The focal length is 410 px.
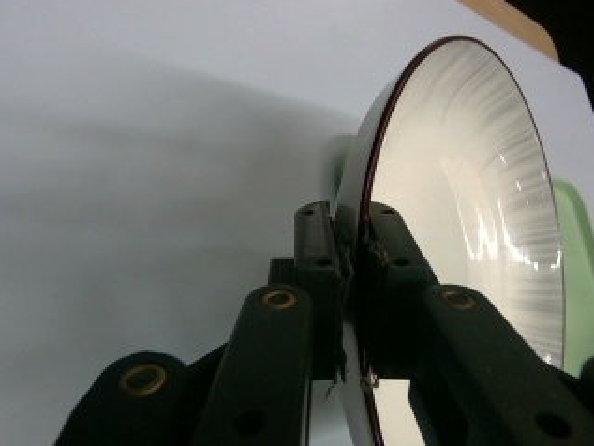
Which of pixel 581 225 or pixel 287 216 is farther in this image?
pixel 581 225

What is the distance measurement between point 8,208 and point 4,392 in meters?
0.068

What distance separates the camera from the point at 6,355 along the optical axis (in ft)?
0.486

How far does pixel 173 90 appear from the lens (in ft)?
0.711

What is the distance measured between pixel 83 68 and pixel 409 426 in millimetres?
213

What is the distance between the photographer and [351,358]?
89 mm

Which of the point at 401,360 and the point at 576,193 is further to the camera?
the point at 576,193

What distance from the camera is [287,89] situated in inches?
10.44

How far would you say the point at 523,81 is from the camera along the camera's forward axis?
50.1 centimetres

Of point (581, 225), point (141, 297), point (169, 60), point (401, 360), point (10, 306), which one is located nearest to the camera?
point (401, 360)

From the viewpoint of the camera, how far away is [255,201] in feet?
0.746

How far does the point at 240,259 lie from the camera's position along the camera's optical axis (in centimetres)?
21.2

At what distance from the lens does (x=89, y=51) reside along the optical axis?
19.6cm

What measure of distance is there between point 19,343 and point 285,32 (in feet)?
0.775

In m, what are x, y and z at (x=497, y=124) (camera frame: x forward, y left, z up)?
(0.193, -0.097, 0.047)

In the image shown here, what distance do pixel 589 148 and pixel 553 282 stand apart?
1.589ft

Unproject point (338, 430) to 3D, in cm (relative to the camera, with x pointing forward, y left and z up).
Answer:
(21.4, -2.2, -11.0)
